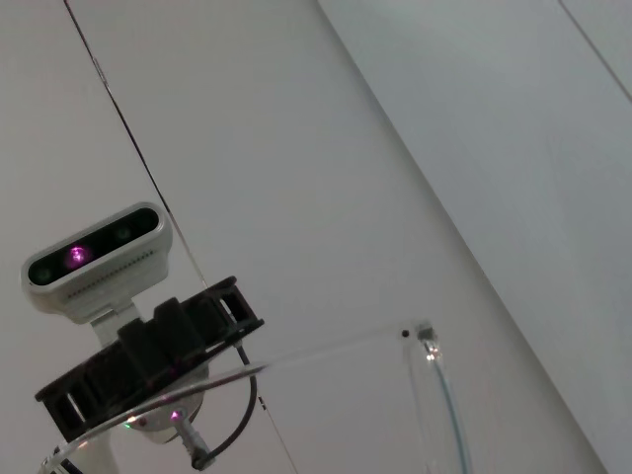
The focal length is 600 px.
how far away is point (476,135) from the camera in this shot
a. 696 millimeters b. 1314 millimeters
a
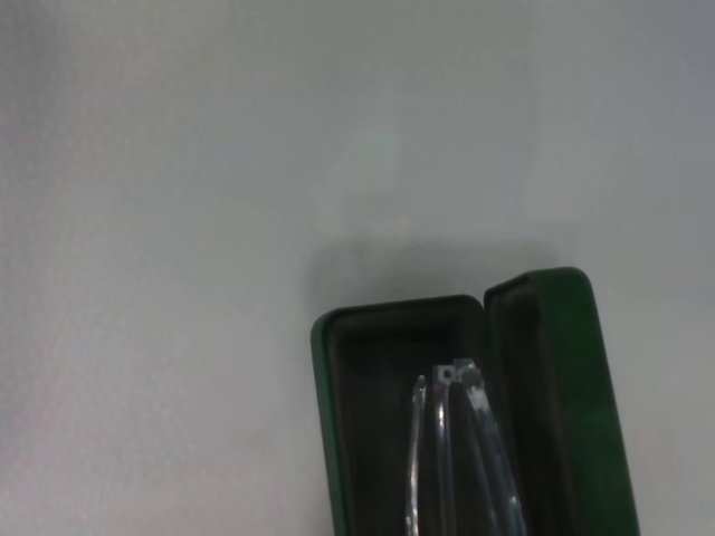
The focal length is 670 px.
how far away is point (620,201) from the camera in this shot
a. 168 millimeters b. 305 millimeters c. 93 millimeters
b
